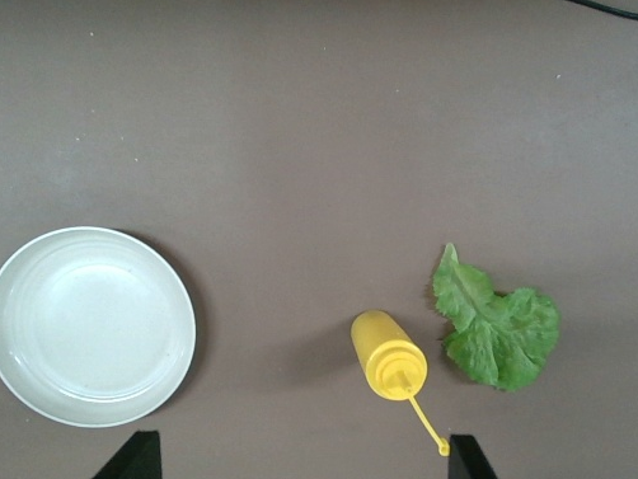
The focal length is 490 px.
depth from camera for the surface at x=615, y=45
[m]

~0.493 meters

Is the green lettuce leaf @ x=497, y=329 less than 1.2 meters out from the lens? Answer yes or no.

Yes

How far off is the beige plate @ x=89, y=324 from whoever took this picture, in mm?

~498 millimeters

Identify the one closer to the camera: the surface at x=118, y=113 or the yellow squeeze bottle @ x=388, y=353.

The yellow squeeze bottle @ x=388, y=353

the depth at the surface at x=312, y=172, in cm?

~49.7 centimeters

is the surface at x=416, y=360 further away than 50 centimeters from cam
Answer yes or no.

No

